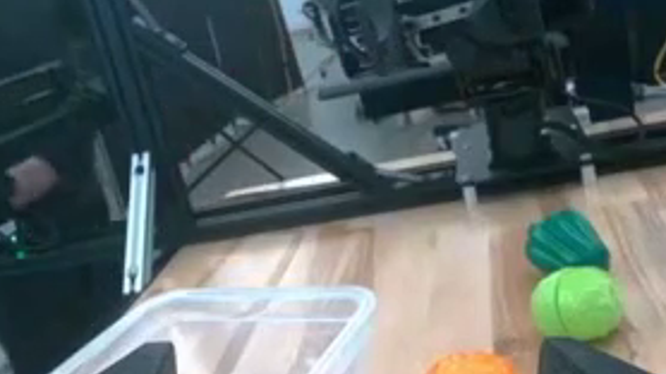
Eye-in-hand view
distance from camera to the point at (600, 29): 1122 mm
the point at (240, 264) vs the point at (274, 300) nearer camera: The point at (274, 300)
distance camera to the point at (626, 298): 511 mm
